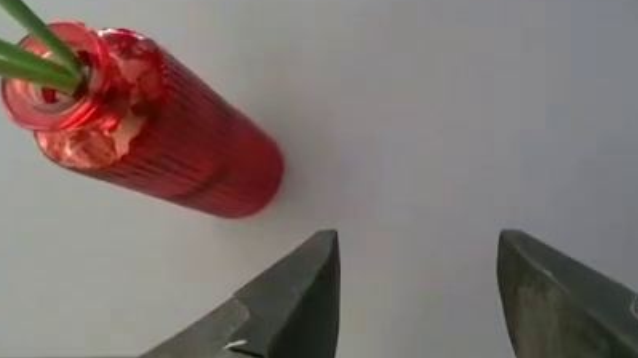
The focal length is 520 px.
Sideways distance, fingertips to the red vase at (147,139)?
8.4cm to the left
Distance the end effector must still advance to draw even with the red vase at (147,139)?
6.5cm
